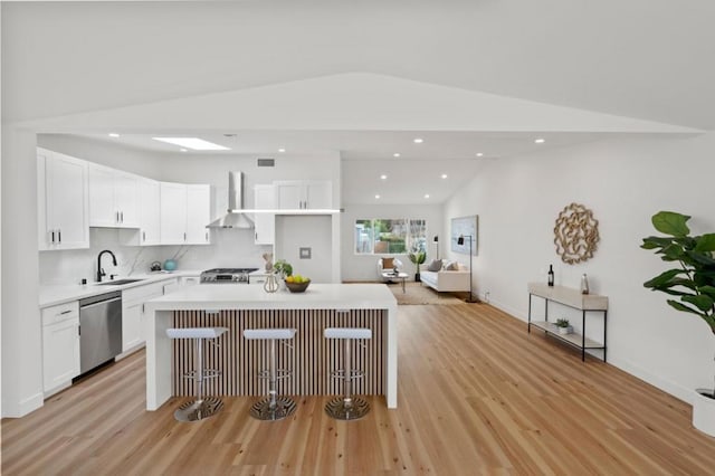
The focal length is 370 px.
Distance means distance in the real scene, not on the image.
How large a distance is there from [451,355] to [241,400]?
8.52ft

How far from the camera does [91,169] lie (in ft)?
14.1

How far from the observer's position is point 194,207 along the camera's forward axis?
5840 mm

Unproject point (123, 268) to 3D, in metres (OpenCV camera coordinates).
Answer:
(-3.37, 0.44, 5.29)

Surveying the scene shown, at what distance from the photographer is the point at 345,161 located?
7.91 metres

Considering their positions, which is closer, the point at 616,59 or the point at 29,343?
the point at 616,59

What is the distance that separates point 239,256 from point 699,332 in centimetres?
587

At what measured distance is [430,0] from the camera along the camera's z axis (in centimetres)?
210

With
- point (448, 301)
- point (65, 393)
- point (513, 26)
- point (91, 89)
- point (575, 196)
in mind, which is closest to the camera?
point (513, 26)

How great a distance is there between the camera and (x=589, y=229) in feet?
15.5

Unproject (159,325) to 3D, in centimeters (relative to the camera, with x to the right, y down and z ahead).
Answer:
(-183, 81, 339)

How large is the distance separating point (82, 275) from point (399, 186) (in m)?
6.89

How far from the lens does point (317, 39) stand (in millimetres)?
2574

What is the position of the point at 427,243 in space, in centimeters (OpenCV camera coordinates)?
(215, 16, 1133)

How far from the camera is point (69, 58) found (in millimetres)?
2469

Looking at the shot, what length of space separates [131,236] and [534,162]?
6.31 m

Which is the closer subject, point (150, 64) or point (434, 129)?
point (150, 64)

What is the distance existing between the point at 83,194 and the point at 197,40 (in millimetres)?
2842

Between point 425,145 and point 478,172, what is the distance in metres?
3.06

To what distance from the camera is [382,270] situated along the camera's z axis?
10.5m

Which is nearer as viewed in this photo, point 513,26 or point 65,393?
point 513,26

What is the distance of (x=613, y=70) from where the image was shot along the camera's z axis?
259 centimetres

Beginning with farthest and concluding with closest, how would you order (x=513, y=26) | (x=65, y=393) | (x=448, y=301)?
(x=448, y=301)
(x=65, y=393)
(x=513, y=26)
